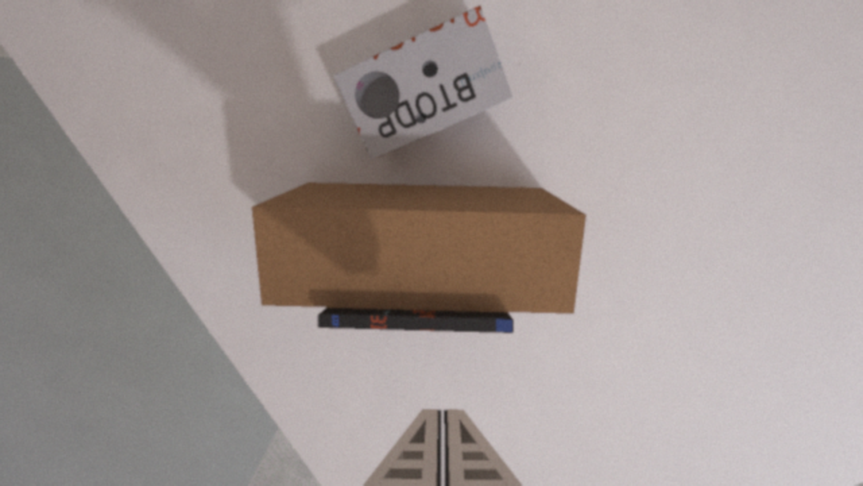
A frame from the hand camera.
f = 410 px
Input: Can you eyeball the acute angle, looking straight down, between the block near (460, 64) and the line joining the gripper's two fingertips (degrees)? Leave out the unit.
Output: 23
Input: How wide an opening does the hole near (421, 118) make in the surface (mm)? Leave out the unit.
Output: 5
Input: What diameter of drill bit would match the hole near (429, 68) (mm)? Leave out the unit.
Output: 8
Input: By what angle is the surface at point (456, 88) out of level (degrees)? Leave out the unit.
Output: 0
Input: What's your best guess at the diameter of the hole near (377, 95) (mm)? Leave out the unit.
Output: 22
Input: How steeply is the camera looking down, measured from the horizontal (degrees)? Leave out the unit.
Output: 74
